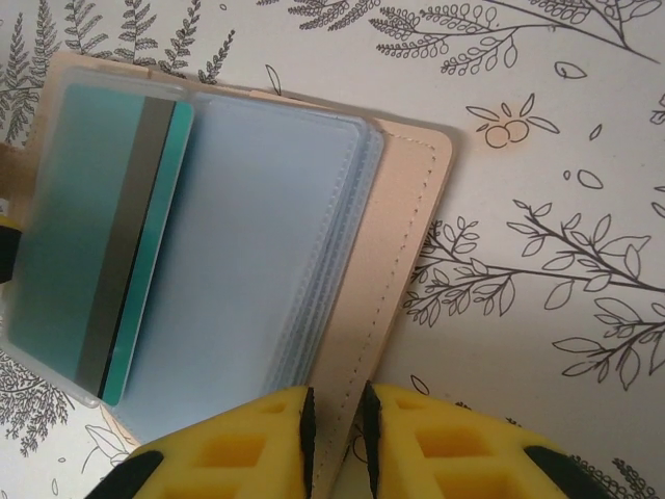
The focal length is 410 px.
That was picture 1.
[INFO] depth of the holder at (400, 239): 9.1 centimetres.
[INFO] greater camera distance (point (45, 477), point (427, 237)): Point (45, 477).
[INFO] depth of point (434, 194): 9.0 centimetres.
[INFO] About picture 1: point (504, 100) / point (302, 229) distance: 5.3 centimetres.
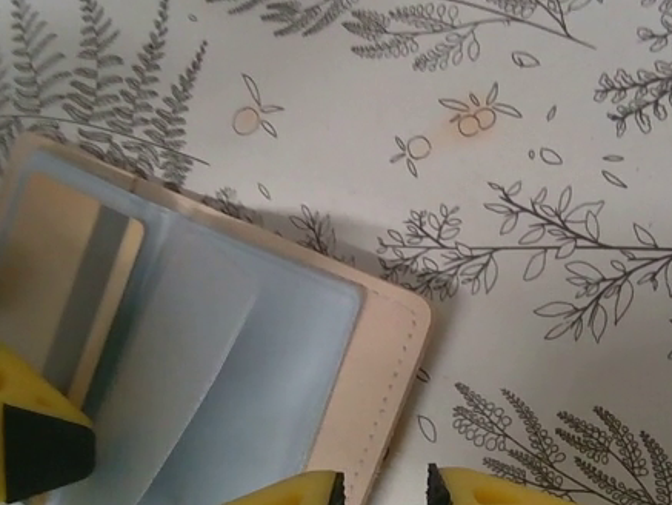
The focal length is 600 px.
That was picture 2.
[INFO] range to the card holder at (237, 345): 15.0 centimetres.
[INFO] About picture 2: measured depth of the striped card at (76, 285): 17.4 centimetres.
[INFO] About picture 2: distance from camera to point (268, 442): 14.3 centimetres.
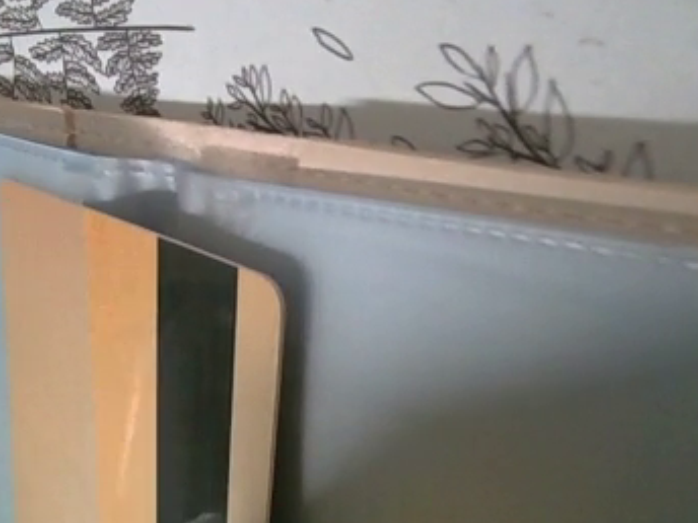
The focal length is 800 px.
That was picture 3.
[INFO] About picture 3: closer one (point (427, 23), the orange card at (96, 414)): Point (427, 23).
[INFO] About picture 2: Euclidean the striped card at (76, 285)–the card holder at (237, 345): 5.6 centimetres.
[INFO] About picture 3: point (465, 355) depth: 7.2 centimetres.
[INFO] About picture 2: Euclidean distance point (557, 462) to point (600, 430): 1.1 centimetres.
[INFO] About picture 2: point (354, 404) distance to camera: 13.6 centimetres.
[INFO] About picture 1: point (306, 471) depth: 8.1 centimetres.
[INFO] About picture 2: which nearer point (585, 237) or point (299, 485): Point (299, 485).
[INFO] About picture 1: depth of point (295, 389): 8.5 centimetres.
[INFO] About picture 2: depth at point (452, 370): 13.0 centimetres.
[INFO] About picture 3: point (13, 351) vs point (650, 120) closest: Point (650, 120).
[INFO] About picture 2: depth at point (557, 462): 11.7 centimetres.
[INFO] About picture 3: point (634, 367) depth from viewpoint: 6.4 centimetres.
